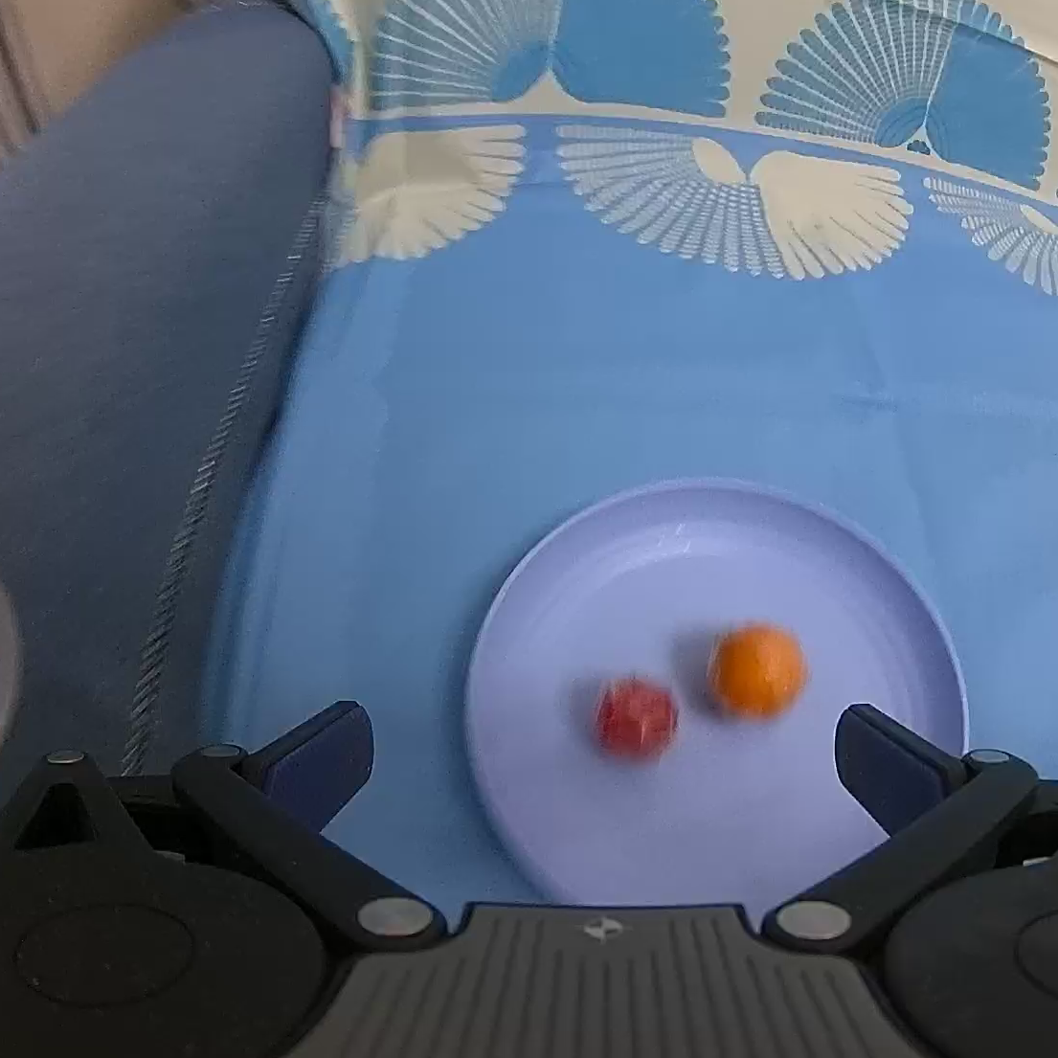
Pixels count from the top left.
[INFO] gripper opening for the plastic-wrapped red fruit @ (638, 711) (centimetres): 3.1
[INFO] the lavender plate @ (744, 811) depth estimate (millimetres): 260
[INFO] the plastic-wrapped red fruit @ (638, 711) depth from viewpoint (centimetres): 25.6
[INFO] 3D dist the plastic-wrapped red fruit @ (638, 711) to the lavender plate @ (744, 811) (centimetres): 6.0
